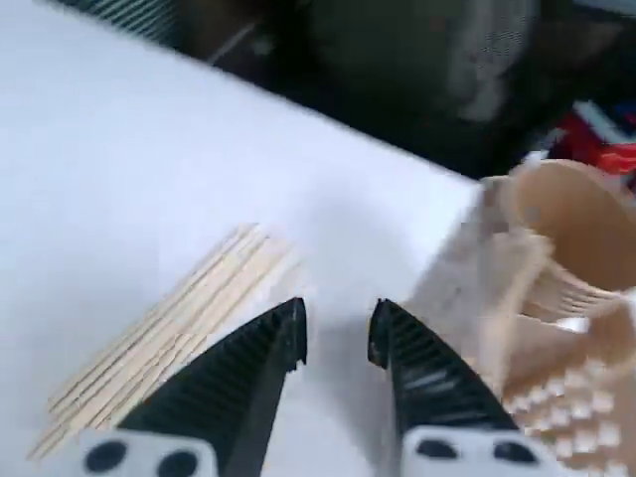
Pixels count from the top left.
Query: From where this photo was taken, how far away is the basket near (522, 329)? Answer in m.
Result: roughly 0.231 meters
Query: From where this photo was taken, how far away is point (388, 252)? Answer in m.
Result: roughly 0.397 meters
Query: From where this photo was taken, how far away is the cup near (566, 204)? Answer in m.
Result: roughly 0.241 meters
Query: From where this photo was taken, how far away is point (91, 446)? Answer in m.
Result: roughly 0.076 meters
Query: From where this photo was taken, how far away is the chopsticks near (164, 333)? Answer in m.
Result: roughly 0.322 meters
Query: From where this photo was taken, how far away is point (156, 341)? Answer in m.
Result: roughly 0.318 meters
